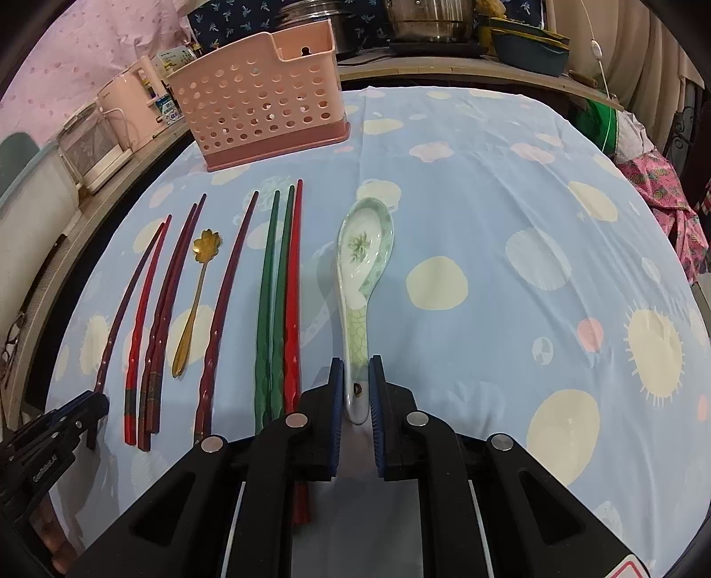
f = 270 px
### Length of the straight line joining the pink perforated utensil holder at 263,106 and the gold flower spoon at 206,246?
16.3 centimetres.

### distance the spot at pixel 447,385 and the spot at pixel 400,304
4.8 centimetres.

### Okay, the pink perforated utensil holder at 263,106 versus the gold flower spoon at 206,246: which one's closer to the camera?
The gold flower spoon.

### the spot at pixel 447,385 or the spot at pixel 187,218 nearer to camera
The spot at pixel 447,385.

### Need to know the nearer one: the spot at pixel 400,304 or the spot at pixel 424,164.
The spot at pixel 400,304.

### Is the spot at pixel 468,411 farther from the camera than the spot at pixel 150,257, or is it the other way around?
The spot at pixel 150,257.

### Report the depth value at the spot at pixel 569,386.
9.9 centimetres.

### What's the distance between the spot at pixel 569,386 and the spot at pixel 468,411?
5.5 centimetres.

